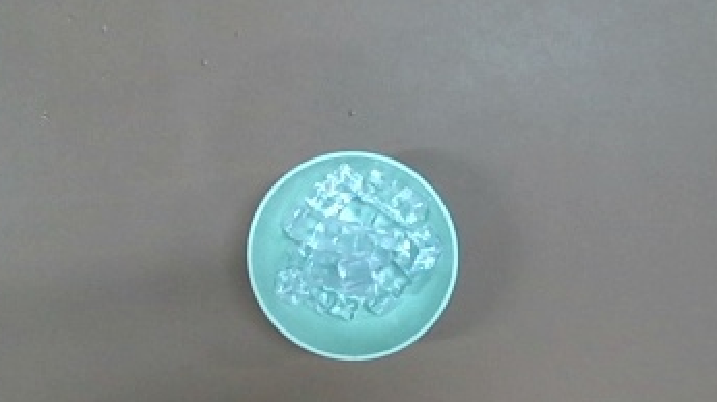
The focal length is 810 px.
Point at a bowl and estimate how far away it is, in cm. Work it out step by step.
Pixel: (365, 338)
Endpoints: (247, 255), (456, 255)
Apparent size = 456 - 247 = 209 px
True size ~ 13.5 cm
Depth = focal length * true size / apparent size = 810 * 13.5 / 209 = 52.3 cm
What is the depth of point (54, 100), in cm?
54.4
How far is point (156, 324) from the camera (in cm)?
57.2
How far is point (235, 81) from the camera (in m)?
0.542
